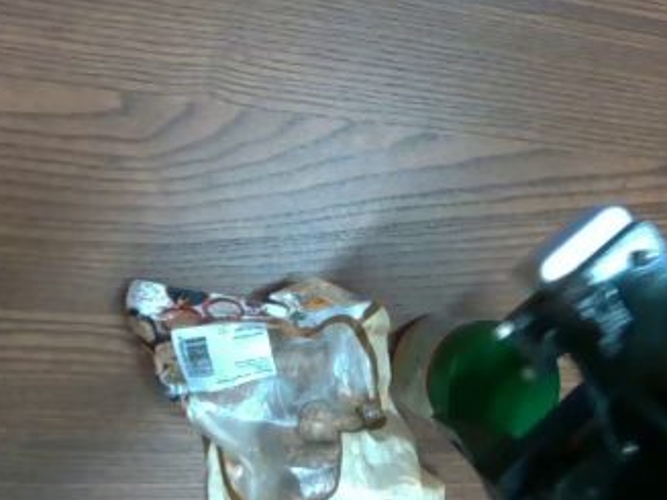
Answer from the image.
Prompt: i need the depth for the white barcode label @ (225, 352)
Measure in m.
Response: around 0.346 m

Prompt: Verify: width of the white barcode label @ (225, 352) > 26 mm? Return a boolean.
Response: true

